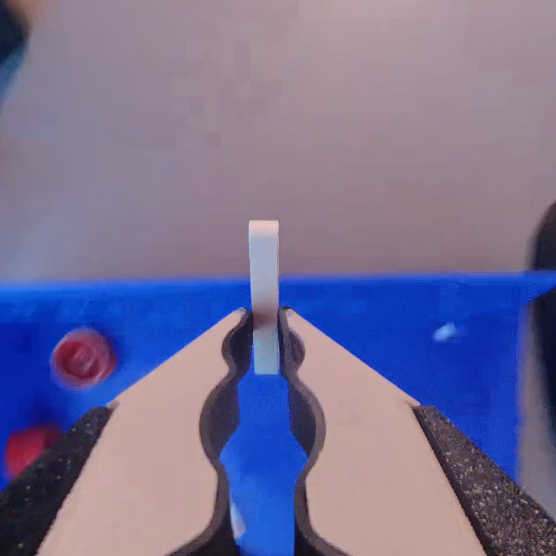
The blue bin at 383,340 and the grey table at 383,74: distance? Approximately 6.1 inches
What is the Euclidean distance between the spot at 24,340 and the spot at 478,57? Approximately 12.4 inches
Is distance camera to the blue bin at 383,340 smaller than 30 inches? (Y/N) Y
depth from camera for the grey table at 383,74 Approximately 12.2 inches
